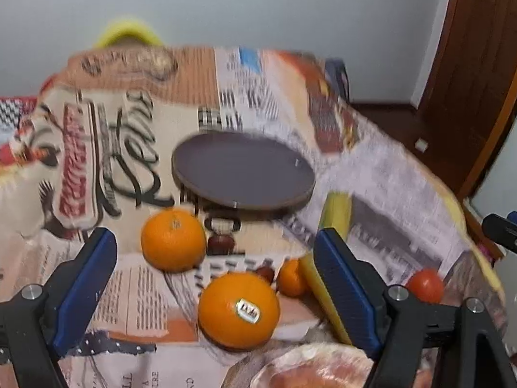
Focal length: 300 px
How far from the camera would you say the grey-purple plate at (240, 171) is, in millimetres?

407 millimetres

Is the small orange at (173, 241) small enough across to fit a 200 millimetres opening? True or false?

true

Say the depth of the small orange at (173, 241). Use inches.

10.2 inches

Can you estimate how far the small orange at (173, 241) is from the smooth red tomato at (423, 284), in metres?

0.262 metres

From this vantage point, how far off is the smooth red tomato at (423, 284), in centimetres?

23.1 centimetres

